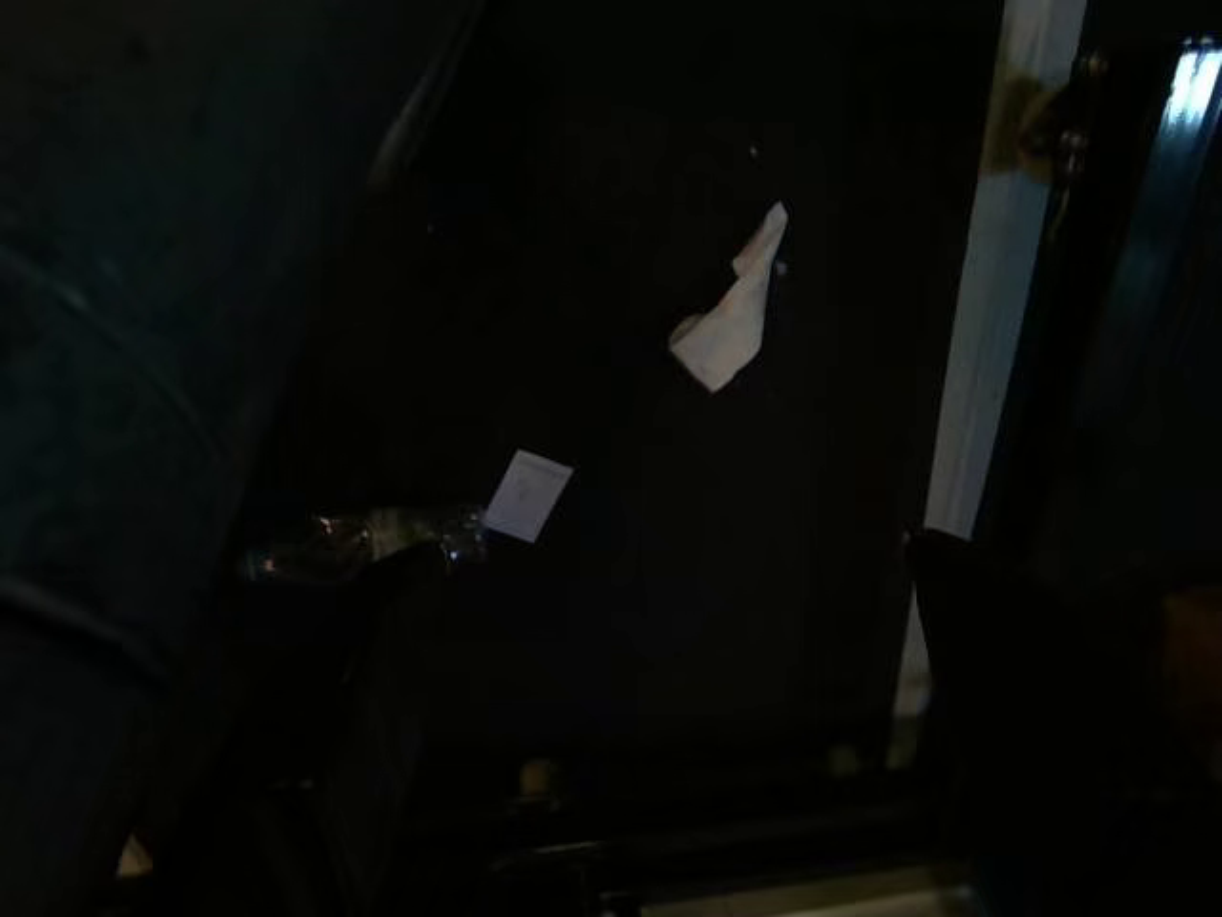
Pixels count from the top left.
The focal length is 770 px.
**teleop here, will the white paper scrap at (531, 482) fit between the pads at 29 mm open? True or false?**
false

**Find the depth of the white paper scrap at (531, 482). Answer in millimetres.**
approximately 658 mm

